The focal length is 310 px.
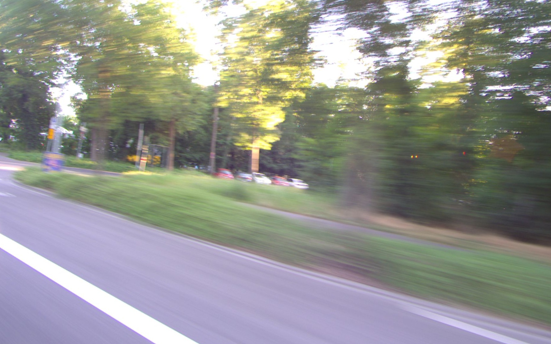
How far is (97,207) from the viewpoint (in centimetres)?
870

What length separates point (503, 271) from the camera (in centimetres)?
479

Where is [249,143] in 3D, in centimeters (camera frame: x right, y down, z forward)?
(-213, -224, 2529)

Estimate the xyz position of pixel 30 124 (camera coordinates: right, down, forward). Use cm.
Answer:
(-2601, -491, 3307)

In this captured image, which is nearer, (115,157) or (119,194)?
(119,194)

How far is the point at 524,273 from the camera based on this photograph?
4826 mm

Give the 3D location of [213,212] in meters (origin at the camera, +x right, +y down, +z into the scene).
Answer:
(-1.45, 0.92, 7.24)

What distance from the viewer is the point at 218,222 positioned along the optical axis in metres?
6.72

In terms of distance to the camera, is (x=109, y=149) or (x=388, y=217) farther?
(x=109, y=149)

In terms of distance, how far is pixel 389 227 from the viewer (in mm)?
11376

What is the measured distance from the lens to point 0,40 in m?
8.01

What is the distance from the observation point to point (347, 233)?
5824mm

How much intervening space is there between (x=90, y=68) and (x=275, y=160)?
118 ft

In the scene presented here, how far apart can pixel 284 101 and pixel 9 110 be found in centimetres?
4078

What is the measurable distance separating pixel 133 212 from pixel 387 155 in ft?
30.2

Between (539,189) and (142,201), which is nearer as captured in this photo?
(142,201)

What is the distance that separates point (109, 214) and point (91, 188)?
171 centimetres

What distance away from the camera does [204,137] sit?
41.2 meters

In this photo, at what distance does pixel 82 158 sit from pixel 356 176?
32.6 meters

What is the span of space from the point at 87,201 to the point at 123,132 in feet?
96.2

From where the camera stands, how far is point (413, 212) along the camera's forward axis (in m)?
12.7

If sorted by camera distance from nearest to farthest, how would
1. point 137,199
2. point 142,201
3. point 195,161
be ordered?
point 142,201
point 137,199
point 195,161

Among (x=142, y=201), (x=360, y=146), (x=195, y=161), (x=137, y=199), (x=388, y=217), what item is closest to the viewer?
(x=360, y=146)
